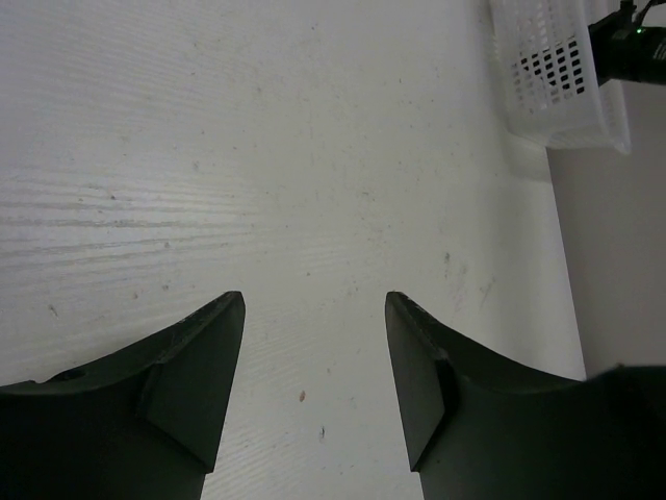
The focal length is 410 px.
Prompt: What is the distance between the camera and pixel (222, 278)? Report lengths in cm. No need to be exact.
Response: 20

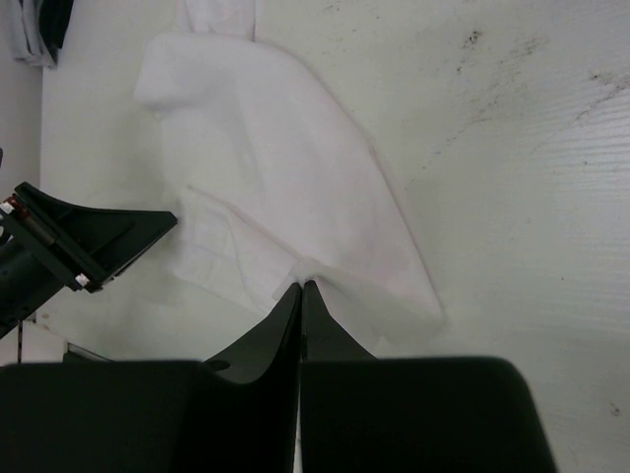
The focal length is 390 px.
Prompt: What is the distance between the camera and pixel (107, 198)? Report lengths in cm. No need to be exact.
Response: 50

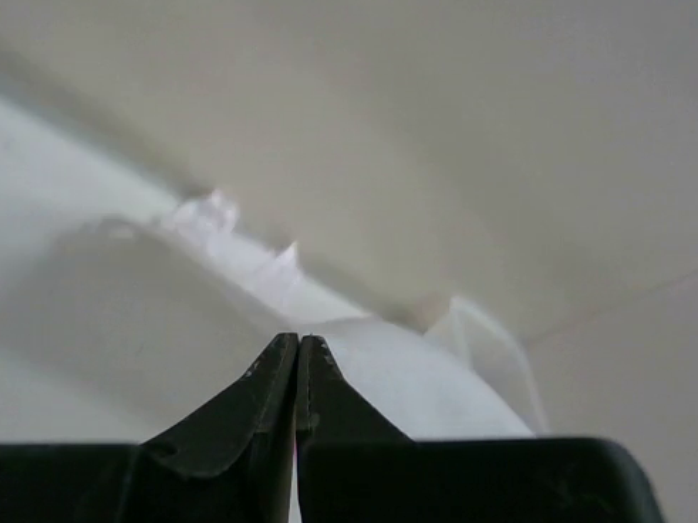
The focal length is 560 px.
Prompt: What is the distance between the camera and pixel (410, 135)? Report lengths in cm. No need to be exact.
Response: 60

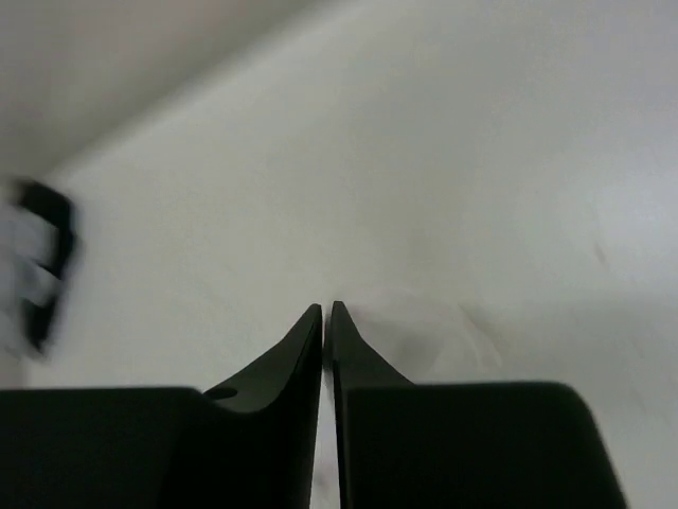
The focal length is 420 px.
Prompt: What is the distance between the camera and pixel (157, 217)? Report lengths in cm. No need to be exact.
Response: 48

